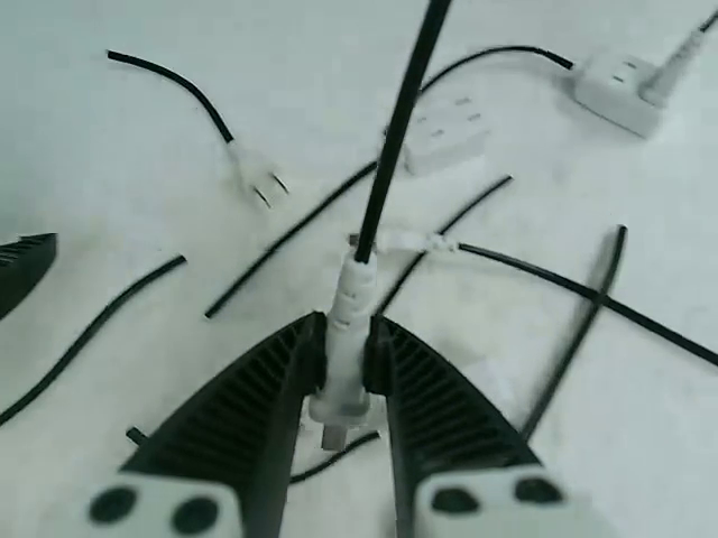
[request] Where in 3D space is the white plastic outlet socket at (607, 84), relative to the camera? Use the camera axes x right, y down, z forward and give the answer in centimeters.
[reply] (13.5, -10.5, 28.8)
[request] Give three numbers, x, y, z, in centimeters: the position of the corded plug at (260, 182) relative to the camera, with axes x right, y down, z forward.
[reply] (-6.5, -5.2, 30.3)
